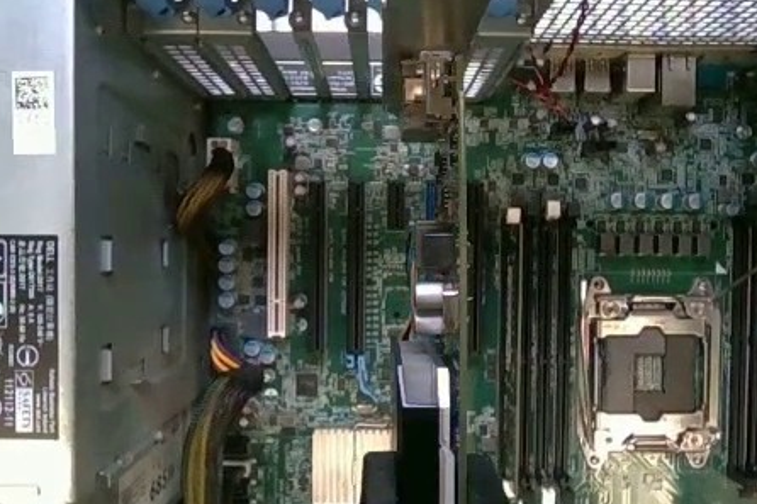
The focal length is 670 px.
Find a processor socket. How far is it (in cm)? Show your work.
Location: (649, 347)
Edges: (650, 294), (650, 450)
Span in pixels = 450 - 294 = 156 px
Physical span: about 8.3 cm
Depth = focal length * physical span / span in pixels = 670 * 8.3 / 156 = 35.6 cm
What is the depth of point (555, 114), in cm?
34.9
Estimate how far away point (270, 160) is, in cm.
35.2
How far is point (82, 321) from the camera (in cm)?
21.7
